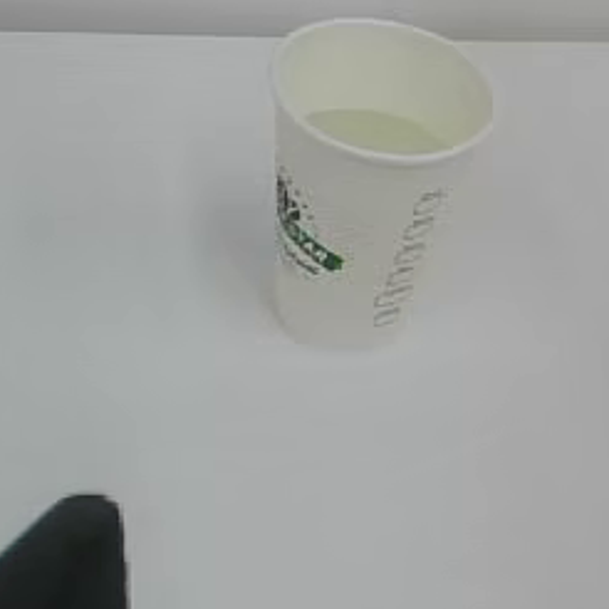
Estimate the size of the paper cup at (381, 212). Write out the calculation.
Physical size ≈ 12.8 cm
Edge pixels: (381, 21), (381, 342)
Size in the image = 342 - 21 = 321 px
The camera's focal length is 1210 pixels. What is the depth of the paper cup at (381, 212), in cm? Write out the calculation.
Depth = focal length × physical size / size in the image = 1210 × 12.8 / 321 = 48.2 cm
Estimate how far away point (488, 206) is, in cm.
57.2
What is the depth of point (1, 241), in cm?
50.8
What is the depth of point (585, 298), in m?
0.536
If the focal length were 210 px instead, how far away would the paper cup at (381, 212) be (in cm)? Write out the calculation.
Depth = focal length × physical size / size in the image = 210 × 12.8 / 321 = 8.4 cm
